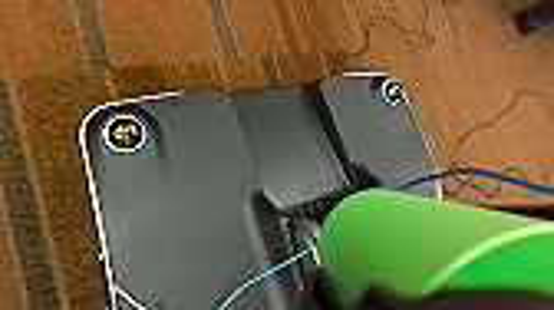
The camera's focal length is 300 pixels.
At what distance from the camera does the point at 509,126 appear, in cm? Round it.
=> In camera coordinates, the point at 509,126 has a depth of 142 cm.
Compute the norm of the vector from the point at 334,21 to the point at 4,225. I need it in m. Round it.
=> The point at 334,21 and the point at 4,225 are 1.05 m apart.
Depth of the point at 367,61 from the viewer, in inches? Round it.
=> The point at 367,61 lies at roughly 43 in from the camera.
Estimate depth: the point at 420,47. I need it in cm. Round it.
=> The point at 420,47 appears at a camera distance of 123 cm.
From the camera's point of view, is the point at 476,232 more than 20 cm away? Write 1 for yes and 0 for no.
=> 0
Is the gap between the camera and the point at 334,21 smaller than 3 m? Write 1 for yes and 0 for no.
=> 1
